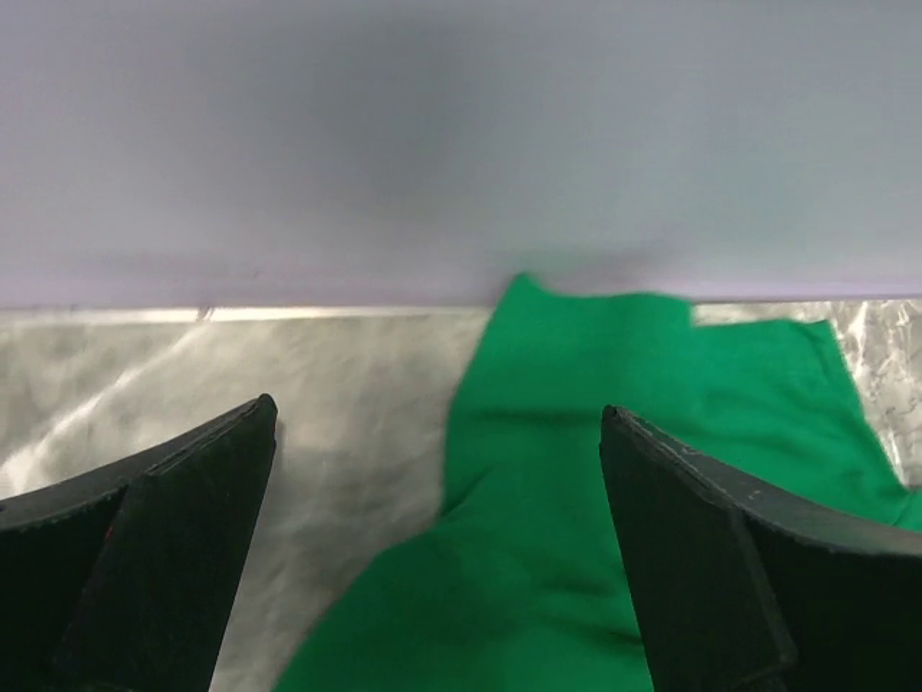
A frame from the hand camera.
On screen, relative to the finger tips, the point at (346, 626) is lower.
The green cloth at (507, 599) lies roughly 0.07 m from the fingertips.
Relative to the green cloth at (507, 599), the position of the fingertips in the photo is higher.
